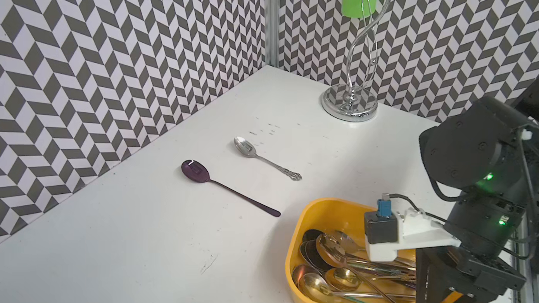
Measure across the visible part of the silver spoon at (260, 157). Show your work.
Real size ≈ 16.0 cm
Edge pixels: (233, 140), (296, 180)
Size in the image = √((296 - 233)² + (180 - 140)²) = 75 px
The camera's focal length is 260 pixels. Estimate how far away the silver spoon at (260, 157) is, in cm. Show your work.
Distance from the camera = focal length · real size / size in the image = 260 · 16.0 / 75 = 55.5 cm
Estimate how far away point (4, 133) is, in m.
0.375
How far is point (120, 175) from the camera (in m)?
0.514
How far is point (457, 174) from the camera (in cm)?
21.4
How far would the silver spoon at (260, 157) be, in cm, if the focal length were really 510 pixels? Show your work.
Distance from the camera = focal length · real size / size in the image = 510 · 16.0 / 75 = 108.8 cm
